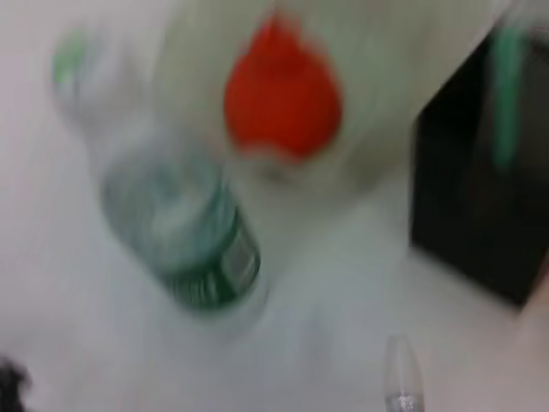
For this image, determine the depth of point (319, 228). In m, please. Reply in plain English.
Answer:
Point (319, 228) lies at roughly 0.375 m from the camera.
For this image, determine the depth of point (96, 377). In m, please. Reply in plain English.
Answer:
Point (96, 377) lies at roughly 0.354 m from the camera.
For this image, determine the depth of point (123, 354). In m, please. Reply in plain English.
Answer:
Point (123, 354) lies at roughly 0.358 m from the camera.
For this image, determine the depth of point (132, 18). In m, please. Reply in plain English.
Answer:
Point (132, 18) lies at roughly 0.576 m from the camera.
For this image, determine the depth of point (203, 132). In m, please. Reply in plain English.
Answer:
Point (203, 132) lies at roughly 0.417 m from the camera.
For this image, determine the depth of point (214, 15). In m, please. Reply in plain English.
Answer:
Point (214, 15) lies at roughly 0.440 m from the camera.
